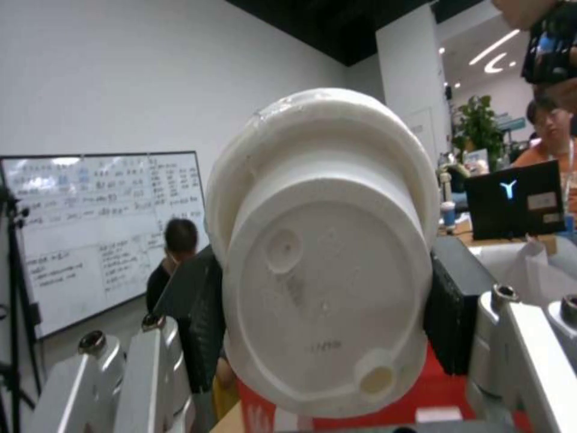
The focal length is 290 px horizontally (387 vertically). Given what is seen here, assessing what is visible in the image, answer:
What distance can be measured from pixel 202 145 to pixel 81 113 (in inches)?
43.32

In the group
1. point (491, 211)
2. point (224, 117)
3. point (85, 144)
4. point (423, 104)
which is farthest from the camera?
point (423, 104)

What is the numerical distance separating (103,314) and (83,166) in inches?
33.88

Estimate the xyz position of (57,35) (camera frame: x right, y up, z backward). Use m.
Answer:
(-1.728, 1.036, -2.184)

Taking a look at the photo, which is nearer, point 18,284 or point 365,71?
point 18,284

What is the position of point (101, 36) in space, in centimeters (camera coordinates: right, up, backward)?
(-154.9, 114.4, -242.7)

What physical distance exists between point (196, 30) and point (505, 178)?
3.069m

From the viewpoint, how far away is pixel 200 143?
308.5 centimetres

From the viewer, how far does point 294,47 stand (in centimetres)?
475.3

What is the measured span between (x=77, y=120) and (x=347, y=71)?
17.306ft

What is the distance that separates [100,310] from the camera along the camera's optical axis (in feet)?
7.092

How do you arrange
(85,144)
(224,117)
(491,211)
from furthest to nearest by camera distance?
1. (224,117)
2. (85,144)
3. (491,211)

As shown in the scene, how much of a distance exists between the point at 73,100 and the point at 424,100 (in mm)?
5059

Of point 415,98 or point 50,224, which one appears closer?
point 50,224

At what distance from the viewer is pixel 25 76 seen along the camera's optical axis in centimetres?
200.4

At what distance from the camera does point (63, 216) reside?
2.032 metres

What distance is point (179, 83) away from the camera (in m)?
2.970

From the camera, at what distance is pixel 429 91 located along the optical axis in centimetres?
507.5

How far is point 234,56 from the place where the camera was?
3629 millimetres

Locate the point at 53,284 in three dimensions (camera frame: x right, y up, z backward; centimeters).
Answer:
(-156.5, -33.0, -194.8)

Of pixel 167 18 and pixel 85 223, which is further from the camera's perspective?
pixel 167 18

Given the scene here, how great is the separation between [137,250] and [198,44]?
1835 millimetres

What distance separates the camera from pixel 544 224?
144.6 centimetres
